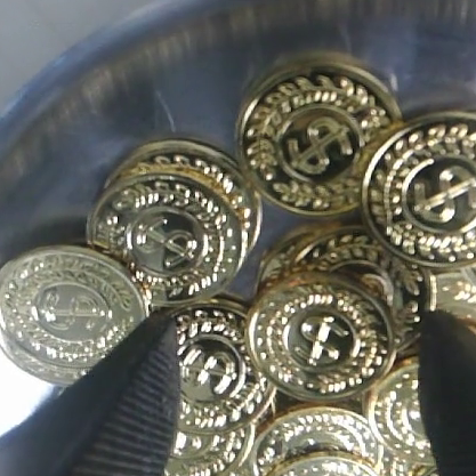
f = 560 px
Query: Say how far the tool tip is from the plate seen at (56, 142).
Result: About 69 mm.
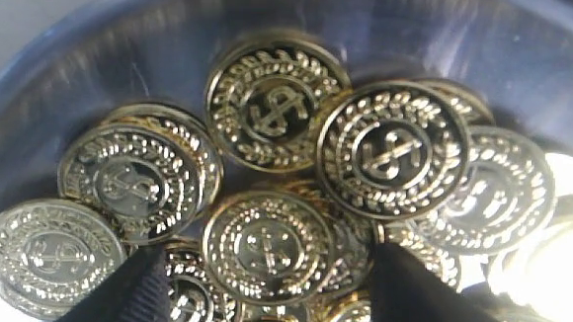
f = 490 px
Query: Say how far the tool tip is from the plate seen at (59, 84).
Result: About 68 mm.
